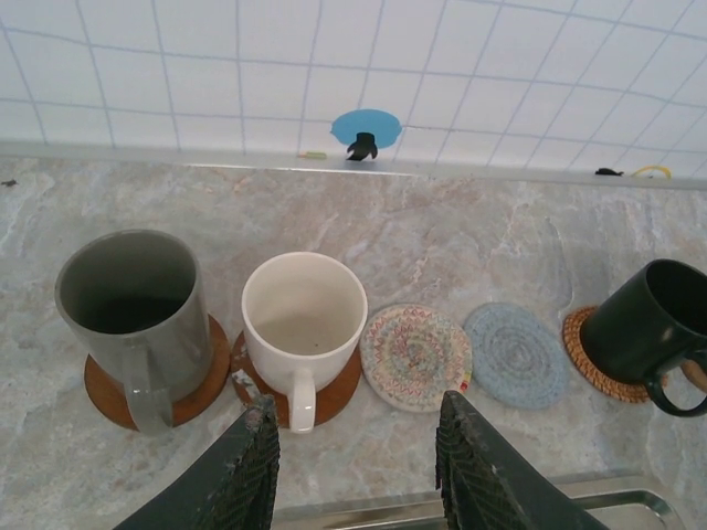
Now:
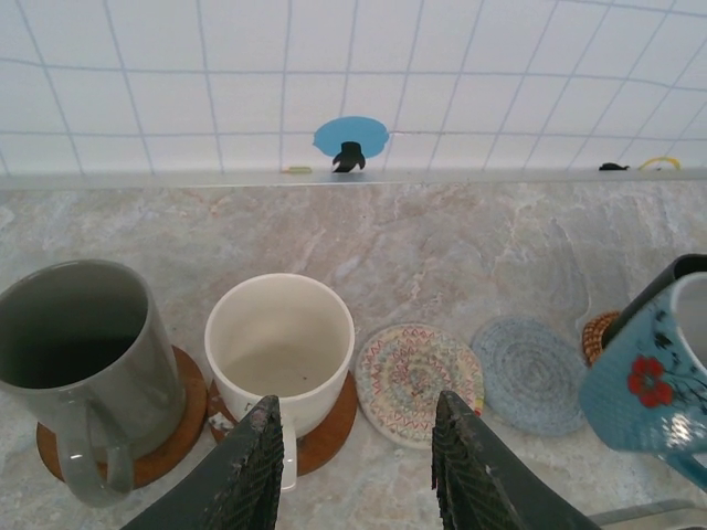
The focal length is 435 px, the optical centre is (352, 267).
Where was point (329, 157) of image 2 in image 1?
[344, 145]
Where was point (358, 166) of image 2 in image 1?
[370, 155]
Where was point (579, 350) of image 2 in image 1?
[559, 337]
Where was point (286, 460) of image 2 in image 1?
[304, 409]
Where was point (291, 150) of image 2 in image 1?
[309, 137]
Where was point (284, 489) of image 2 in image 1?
[303, 430]
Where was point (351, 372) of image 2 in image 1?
[358, 343]
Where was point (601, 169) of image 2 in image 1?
[597, 173]
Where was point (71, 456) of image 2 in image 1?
[134, 390]
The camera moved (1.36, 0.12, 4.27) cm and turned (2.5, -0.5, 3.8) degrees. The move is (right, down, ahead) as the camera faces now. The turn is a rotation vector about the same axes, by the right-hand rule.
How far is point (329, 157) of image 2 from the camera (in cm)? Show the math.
Same point in image 1: (344, 145)
Lens distortion: small
Corrected for the turn = (344, 145) rotated by (-2.5, 0.5, -3.8) degrees = (341, 166)
Shift in x = 341 - 329 = 12 px
Pixels from centre = 341 - 352 = -11 px
Depth = (focal length * move right - pixels from centre * move ahead) / shift = (435 * 1.36 - (-11) * 4.27) / 12 = (591.6 - (-46.97)) / 12 = 638.57 / 12 = 53.2 cm
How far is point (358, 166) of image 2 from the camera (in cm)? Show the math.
Same point in image 1: (370, 155)
Lens distortion: small
Corrected for the turn = (370, 155) rotated by (-2.5, 0.5, -3.8) degrees = (367, 174)
Shift in x = 367 - 358 = 9 px, too small to triangulate
Depth ~ 55.1 cm
